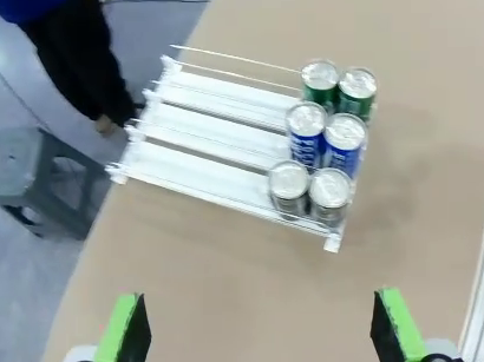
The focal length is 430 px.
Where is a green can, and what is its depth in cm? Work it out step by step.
Location: (358, 86)
Edges: (339, 87), (375, 97)
Span in pixels = √((375 − 339)² + (97 − 87)²) = 37 px
True span ≈ 4.9 cm
Distance from the camera = focal length × true span ÷ span in pixels = 430 × 4.9 ÷ 37 = 56.9 cm
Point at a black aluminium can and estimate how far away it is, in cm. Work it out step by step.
Location: (328, 184)
Edges: (309, 196), (350, 196)
Span in pixels = 350 − 309 = 41 px
True span ≈ 4.9 cm
Distance from the camera = focal length × true span ÷ span in pixels = 430 × 4.9 ÷ 41 = 51.4 cm
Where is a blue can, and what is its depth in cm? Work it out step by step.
Location: (305, 117)
Edges: (288, 135), (322, 135)
Span in pixels = 322 − 288 = 34 px
True span ≈ 4.3 cm
Distance from the camera = focal length × true span ÷ span in pixels = 430 × 4.3 ÷ 34 = 54.4 cm
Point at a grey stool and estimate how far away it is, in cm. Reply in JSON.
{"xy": [19, 170], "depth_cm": 126.9}
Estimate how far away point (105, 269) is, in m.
0.634
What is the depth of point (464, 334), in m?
0.654
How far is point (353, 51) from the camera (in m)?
0.742
